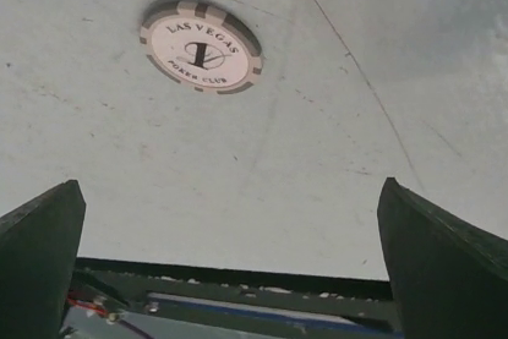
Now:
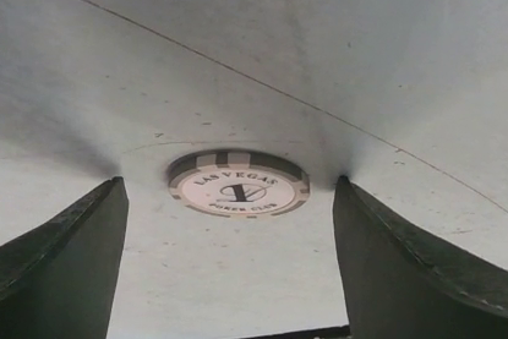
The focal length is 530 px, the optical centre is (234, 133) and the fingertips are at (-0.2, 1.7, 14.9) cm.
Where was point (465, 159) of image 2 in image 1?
[397, 85]
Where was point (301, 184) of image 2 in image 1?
[257, 61]
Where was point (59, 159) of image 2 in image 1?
out of view
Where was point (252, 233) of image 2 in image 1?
[189, 114]
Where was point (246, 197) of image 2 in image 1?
[203, 62]
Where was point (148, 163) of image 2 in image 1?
out of view
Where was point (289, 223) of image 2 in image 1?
[227, 110]
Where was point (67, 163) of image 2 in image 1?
out of view
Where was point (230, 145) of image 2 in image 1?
out of view
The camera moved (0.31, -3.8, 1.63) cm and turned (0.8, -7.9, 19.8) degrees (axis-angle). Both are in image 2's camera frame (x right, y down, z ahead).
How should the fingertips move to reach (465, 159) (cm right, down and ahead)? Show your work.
Match in image 1: (397, 85)
Lens distortion: small
With the camera's turn undone = (397, 85) rotated by (-0.8, 7.9, -19.8) degrees = (453, 22)
Disparity in y = 22 - 159 = -137 px
Pixels from centre = 22 - 133 = -111 px
Depth = (focal length * move down - pixels from centre * move ahead) / disparity = (530 * (-3.8) - (-111) * 1.63) / (-137) = (-2014 - (-180.93)) / (-137) = -1833.07 / (-137) = 13.4 cm
Right of the camera = (x - centre x) * depth / focal length = (465 - 234) * 13.4 / 530 = 5.8 cm
Down from the camera = (y - centre y) * depth / focal length = (159 - 133) * 13.4 / 530 = 0.7 cm
From the fingertips = (right, down, depth) - fingertips = (5.8, 0.7, 13.4) - (-0.2, 1.7, 14.9) = (6.0, -1.0, -1.5) cm
Would closing now pinch that exact spot? no
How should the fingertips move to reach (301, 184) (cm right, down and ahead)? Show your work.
Match in image 1: (257, 61)
Lens distortion: small
With the camera's turn undone = (257, 61) rotated by (-0.8, 7.9, -19.8) degrees = (305, 51)
Disparity in y = 51 - 184 = -133 px
Pixels from centre = 51 - 133 = -82 px
Depth = (focal length * move down - pixels from centre * move ahead) / disparity = (530 * (-3.8) - (-82) * 1.63) / (-133) = (-2014 - (-133.66)) / (-133) = -1880.34 / (-133) = 14.1 cm
Right of the camera = (x - centre x) * depth / focal length = (301 - 234) * 14.1 / 530 = 1.8 cm
Down from the camera = (y - centre y) * depth / focal length = (184 - 133) * 14.1 / 530 = 1.4 cm
From the fingertips = (right, down, depth) - fingertips = (1.8, 1.4, 14.1) - (-0.2, 1.7, 14.9) = (2.0, -0.3, -0.8) cm
Would closing now pinch that exact spot? yes
